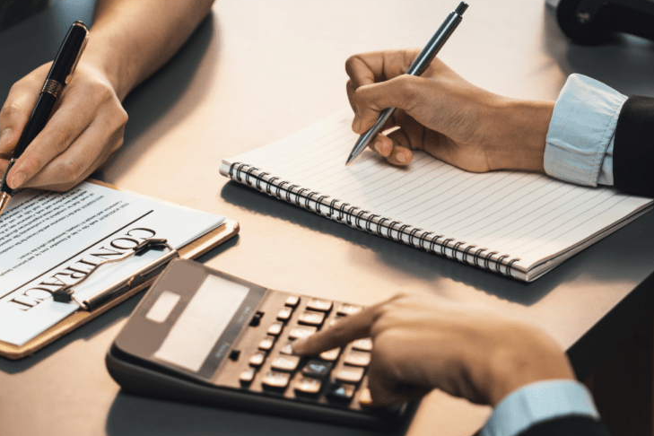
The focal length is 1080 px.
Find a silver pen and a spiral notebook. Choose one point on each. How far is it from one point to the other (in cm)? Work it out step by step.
Silver pen: at (414, 71), depth: about 80.2 cm
Spiral notebook: at (437, 199), depth: about 74.7 cm
Offset in the image plane: about 9.7 cm
Depth offset = 80.2 - 74.7 = 5.5 cm
Straight-line distance = sqrt(offset in the image plane^2 + depth offset^2) = sqrt(9.7^2 + 5.5^2) = 11.2 cm
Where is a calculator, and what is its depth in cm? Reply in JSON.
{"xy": [244, 350], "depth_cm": 60.8}
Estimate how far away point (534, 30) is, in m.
0.98
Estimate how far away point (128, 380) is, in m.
0.60
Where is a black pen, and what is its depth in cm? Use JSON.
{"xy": [46, 100], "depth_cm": 78.4}
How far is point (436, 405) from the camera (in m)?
0.59
